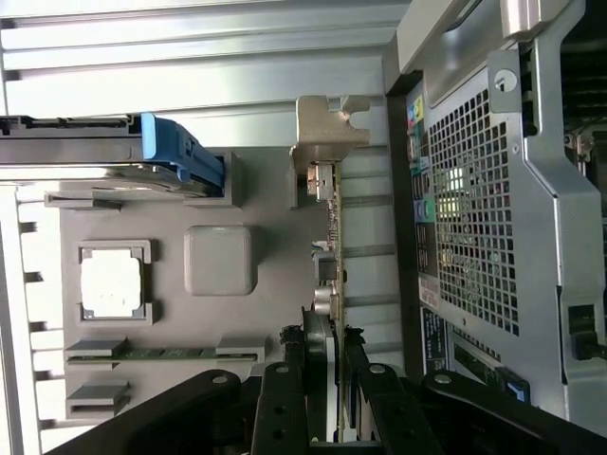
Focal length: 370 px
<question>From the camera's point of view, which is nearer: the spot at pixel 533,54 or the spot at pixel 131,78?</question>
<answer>The spot at pixel 533,54</answer>
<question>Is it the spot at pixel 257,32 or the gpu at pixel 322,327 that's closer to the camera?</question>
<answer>The gpu at pixel 322,327</answer>
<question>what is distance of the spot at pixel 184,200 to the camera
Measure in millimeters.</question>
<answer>~260 mm</answer>
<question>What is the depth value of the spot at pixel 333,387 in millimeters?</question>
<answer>~130 mm</answer>
